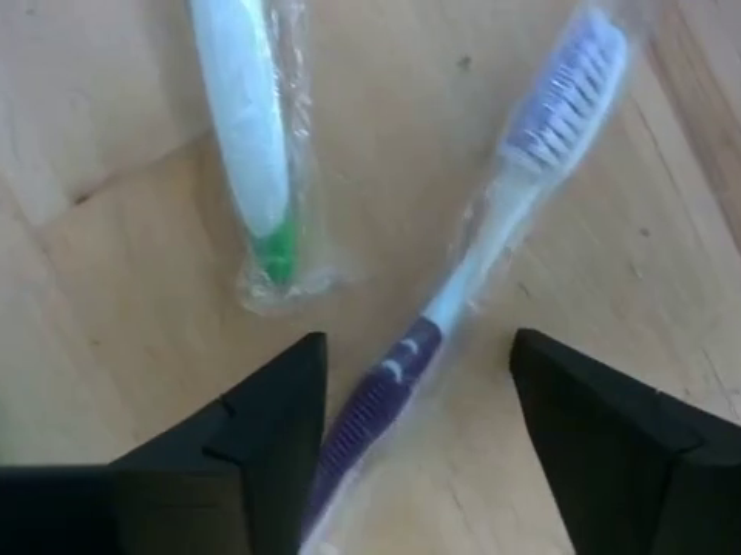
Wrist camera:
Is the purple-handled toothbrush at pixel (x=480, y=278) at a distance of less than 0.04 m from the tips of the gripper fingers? yes
